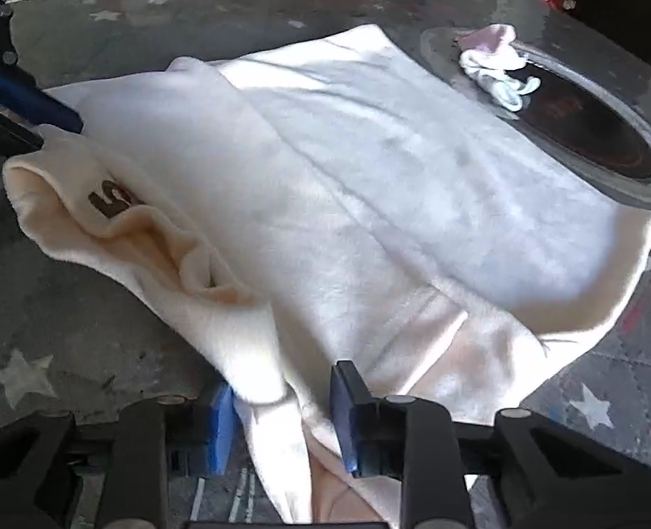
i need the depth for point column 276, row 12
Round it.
It's roughly 18in from the lens.
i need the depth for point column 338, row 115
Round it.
It's roughly 12in from the lens.
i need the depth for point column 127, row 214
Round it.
It's roughly 6in from the lens.
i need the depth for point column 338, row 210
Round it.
It's roughly 9in from the lens.
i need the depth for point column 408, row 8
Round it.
It's roughly 23in from the lens.
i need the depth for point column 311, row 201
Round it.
It's roughly 9in from the lens.
